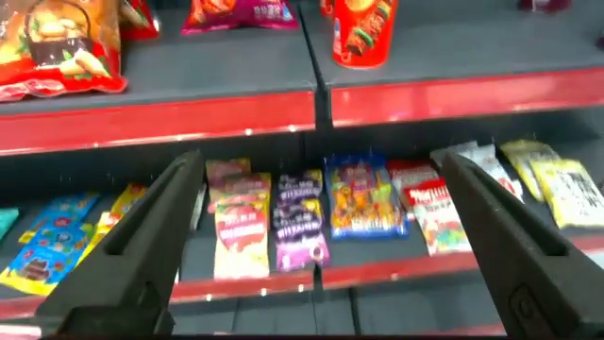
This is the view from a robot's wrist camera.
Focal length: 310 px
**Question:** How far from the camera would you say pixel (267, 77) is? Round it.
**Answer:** Roughly 34 cm

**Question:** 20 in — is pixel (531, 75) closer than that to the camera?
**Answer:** Yes

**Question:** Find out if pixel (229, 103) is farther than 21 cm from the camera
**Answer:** Yes

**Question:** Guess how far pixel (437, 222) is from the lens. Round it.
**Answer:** Roughly 67 cm

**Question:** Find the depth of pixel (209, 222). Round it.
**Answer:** Roughly 71 cm

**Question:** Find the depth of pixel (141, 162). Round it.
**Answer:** Roughly 76 cm

